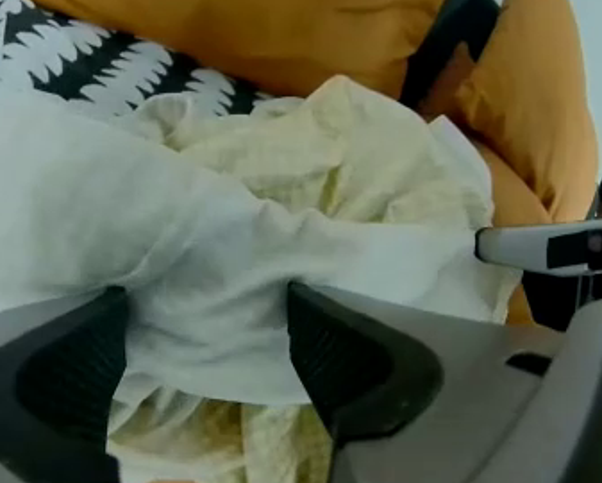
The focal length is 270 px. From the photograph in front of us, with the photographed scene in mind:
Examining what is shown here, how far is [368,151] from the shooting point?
0.482 ft

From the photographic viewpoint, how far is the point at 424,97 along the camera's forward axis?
1.273ft

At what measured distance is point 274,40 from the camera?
0.197m

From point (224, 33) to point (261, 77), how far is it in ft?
0.187

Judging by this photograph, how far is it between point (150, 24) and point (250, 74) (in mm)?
103

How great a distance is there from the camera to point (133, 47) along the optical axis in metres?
0.157

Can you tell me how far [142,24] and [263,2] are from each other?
0.356 ft

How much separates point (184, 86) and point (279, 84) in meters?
0.096

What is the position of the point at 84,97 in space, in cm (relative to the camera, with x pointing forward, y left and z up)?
(11.8, 13.6, 8.8)

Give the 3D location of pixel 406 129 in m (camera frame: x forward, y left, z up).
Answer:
(0.155, -0.065, 0.061)

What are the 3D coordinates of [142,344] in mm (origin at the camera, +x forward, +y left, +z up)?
(94, 56, -43)

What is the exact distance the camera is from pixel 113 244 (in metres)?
0.072

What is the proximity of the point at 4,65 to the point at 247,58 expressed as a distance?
0.198m

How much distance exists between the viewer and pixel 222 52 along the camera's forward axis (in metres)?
0.189

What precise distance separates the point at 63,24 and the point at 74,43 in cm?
4.6

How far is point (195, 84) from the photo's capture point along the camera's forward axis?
0.188 m

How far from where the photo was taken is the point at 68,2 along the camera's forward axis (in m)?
0.103

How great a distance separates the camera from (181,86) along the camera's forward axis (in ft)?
0.580
